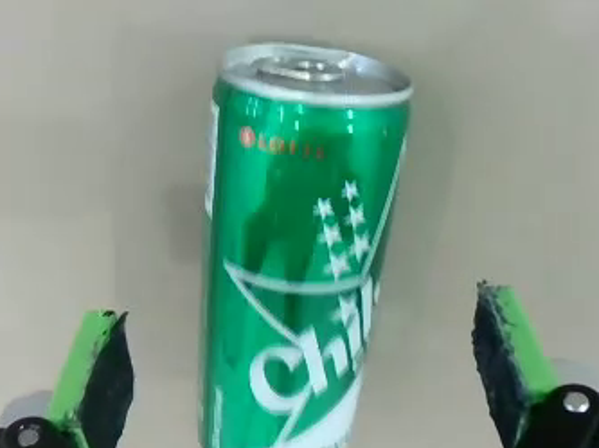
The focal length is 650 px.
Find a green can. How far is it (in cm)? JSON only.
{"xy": [310, 121], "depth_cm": 14.3}
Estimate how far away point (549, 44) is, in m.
0.189
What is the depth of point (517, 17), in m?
0.187
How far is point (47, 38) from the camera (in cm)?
19.2
